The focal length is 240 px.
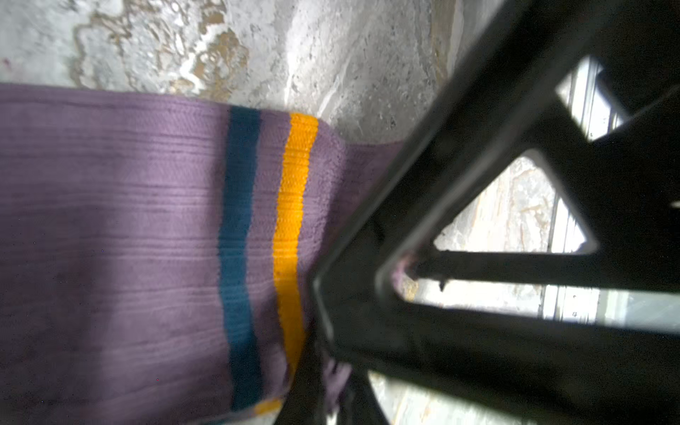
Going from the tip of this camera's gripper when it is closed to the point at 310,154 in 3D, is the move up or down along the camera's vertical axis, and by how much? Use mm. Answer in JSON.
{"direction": "up", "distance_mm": 66}

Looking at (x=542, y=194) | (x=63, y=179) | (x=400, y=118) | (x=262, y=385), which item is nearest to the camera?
(x=63, y=179)

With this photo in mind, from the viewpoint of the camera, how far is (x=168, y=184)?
71 mm

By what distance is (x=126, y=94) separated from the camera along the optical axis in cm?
7.0

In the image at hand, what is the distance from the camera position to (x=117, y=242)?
0.067 m

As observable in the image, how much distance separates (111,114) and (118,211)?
2.6 cm

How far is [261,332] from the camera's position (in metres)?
0.084

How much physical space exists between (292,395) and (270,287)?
31mm

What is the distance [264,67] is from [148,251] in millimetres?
68

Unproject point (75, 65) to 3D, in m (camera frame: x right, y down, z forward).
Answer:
(-0.076, -0.037, 0.070)

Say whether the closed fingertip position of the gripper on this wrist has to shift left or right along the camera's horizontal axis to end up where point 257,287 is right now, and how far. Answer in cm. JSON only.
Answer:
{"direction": "left", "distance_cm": 2.6}

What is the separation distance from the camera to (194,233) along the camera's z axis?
0.075 metres

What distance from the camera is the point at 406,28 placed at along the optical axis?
0.105m

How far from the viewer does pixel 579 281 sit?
7.5cm

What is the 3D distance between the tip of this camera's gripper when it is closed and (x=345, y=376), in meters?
0.021

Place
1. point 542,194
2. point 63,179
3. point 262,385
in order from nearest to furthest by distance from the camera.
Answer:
point 63,179 < point 262,385 < point 542,194

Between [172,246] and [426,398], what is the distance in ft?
0.447

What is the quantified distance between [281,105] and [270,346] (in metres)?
0.083

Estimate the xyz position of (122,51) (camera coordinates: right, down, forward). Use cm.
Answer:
(-6.5, -4.3, 7.3)

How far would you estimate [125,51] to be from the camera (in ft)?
0.241

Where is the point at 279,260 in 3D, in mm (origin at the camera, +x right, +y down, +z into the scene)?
(-20, 20, 85)

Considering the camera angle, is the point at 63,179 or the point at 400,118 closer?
the point at 63,179

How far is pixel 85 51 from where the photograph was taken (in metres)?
0.070

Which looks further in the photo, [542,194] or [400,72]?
[542,194]

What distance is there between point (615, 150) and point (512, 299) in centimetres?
9.7

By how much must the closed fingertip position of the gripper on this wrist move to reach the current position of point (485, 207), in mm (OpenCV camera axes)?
(82, -47, 33)

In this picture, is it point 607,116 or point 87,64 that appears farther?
point 607,116
